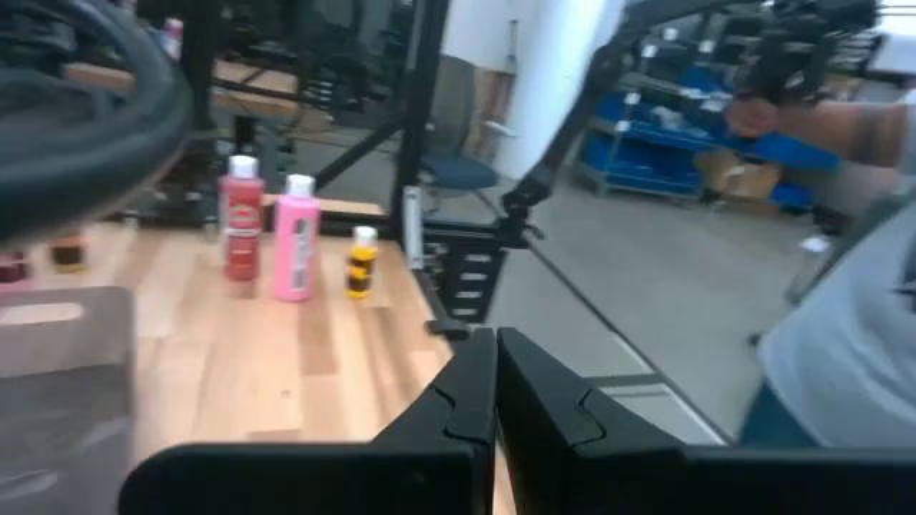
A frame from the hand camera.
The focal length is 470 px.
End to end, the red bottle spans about seventeen centimetres.
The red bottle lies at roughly fifty-eight centimetres from the camera.
